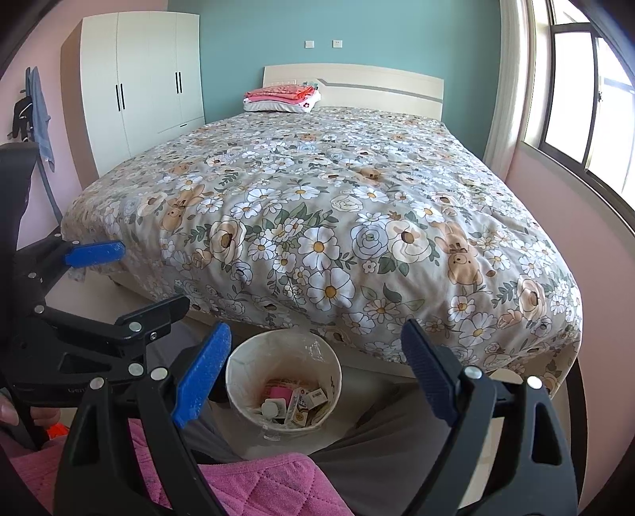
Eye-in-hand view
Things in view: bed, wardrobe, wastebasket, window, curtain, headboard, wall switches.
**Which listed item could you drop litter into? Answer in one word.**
Wastebasket

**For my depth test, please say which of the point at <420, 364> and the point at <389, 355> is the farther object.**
The point at <389, 355>

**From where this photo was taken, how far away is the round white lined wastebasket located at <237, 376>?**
About 50.8 cm

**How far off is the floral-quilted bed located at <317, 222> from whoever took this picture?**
About 42.6 cm

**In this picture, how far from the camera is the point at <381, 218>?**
About 42.6 cm

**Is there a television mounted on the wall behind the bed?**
No, there is no television on that wall.

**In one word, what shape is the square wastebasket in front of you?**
Round

